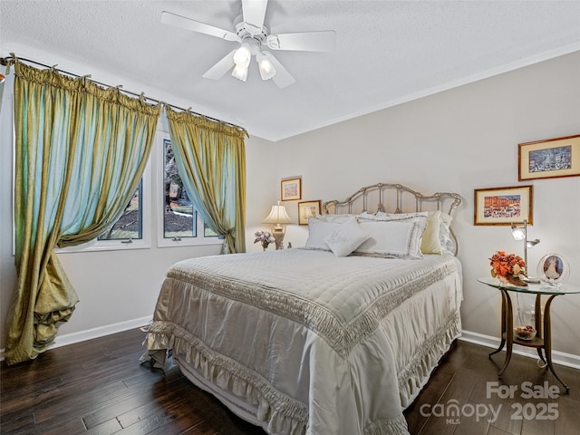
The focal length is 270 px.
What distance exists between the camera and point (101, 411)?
166 cm

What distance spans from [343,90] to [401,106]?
0.75 m

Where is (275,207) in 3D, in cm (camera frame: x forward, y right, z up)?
(434, -24, 17)

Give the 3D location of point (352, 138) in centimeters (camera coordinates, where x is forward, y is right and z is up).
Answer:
(370, 86, 108)

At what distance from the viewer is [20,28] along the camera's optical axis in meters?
2.12

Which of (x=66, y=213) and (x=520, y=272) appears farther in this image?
(x=66, y=213)

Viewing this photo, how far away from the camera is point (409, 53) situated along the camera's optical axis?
2408 millimetres

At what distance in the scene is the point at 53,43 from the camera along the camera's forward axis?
7.48 feet

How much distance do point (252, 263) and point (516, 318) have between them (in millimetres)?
2473

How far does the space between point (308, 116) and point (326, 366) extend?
344cm

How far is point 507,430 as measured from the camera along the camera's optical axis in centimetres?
150

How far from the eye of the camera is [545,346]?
1.97 m

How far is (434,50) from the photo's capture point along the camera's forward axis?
92.8 inches

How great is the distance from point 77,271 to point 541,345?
13.1 ft

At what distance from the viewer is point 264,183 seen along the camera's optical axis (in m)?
4.56

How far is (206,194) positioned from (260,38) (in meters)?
2.06

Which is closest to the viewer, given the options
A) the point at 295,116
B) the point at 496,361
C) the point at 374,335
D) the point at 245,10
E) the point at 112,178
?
the point at 374,335

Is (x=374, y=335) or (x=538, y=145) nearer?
(x=374, y=335)

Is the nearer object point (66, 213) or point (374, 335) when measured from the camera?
point (374, 335)

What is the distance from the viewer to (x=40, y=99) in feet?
7.81

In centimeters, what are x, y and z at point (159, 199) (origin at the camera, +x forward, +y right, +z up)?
(329, -159, 21)

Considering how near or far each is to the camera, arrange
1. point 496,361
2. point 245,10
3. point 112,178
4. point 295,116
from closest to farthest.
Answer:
point 245,10 < point 496,361 < point 112,178 < point 295,116

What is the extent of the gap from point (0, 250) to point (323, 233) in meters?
2.93
